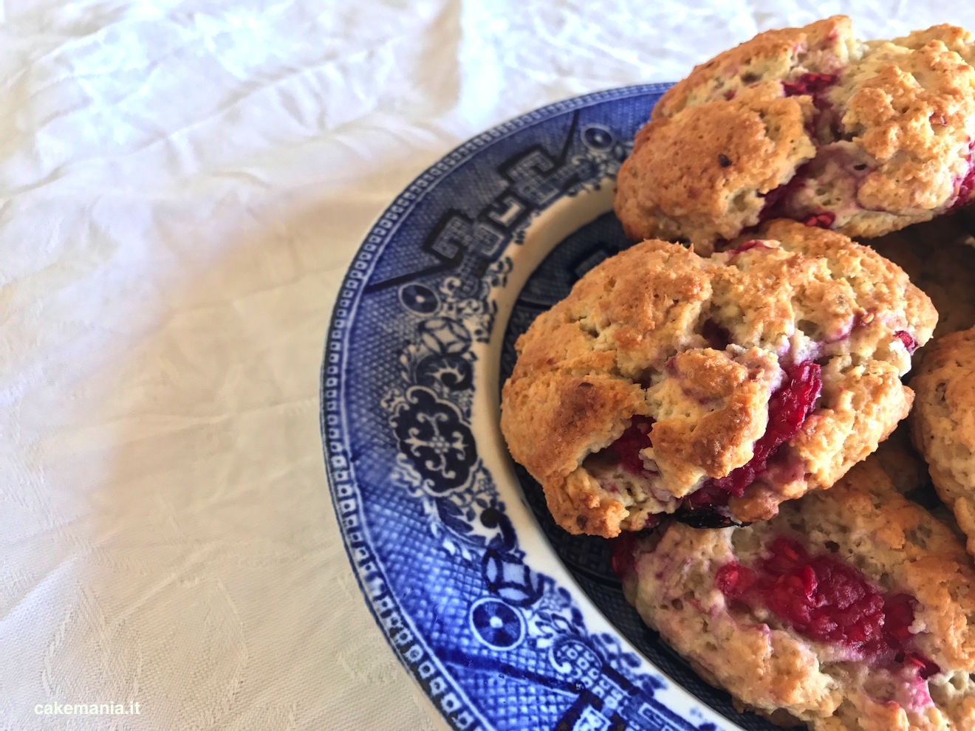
- the raspberry piece @ column 828, row 602 maximum length: 4.0 cm
- the raspberry scone @ column 712, row 378 length: 7.7 cm
- the raspberry piece @ column 828, row 602 range from camera: 17.1 cm
